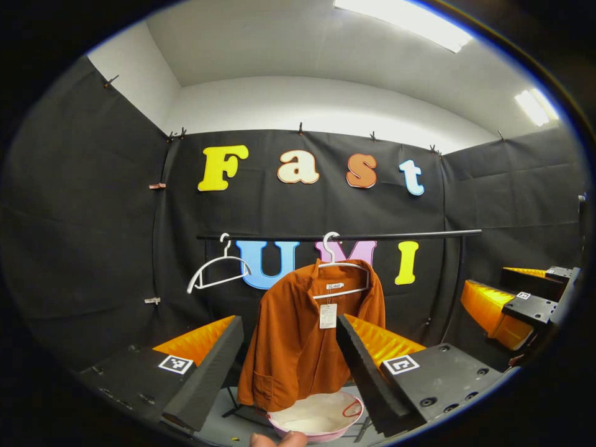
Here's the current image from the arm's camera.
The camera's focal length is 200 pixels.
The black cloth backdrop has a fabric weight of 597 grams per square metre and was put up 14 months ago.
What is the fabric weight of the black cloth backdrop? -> The backdrop's fabric weight is 597 grams per square metre.
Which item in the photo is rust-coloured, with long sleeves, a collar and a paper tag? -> It is a jacket.
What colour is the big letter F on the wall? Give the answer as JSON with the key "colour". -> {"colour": "yellow"}
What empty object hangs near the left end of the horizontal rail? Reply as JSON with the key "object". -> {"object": "clothes hanger"}
Taking depth into account, what's the distance between point x=435, y=259 and the orange corduroy jacket at x=297, y=347 in centimeters? -> Approx. 111.7 cm
